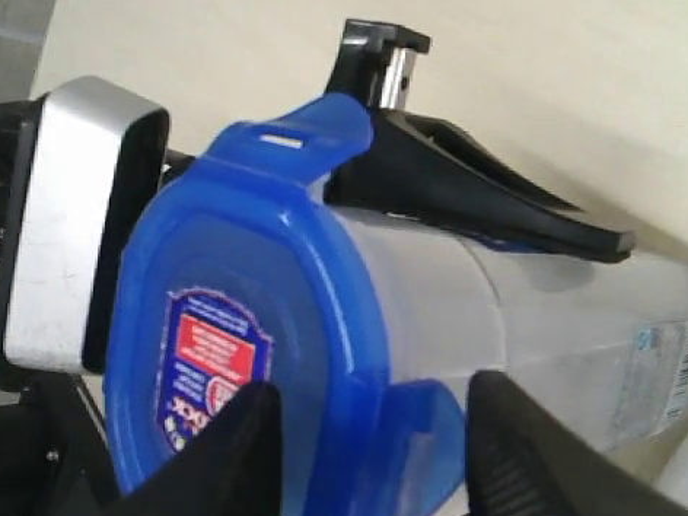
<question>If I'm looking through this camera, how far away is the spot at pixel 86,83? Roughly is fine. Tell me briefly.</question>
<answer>About 179 mm.</answer>
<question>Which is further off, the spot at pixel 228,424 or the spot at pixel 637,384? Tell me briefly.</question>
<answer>The spot at pixel 637,384 sits farther back.</answer>
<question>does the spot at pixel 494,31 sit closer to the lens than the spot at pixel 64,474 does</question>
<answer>Yes.</answer>
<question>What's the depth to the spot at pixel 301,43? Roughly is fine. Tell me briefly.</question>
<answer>I'd say 386 mm.</answer>
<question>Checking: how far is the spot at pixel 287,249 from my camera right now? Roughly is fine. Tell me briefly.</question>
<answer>The camera is 115 mm from the spot at pixel 287,249.</answer>
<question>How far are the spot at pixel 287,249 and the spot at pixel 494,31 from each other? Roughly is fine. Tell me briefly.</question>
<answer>Close to 222 mm.</answer>
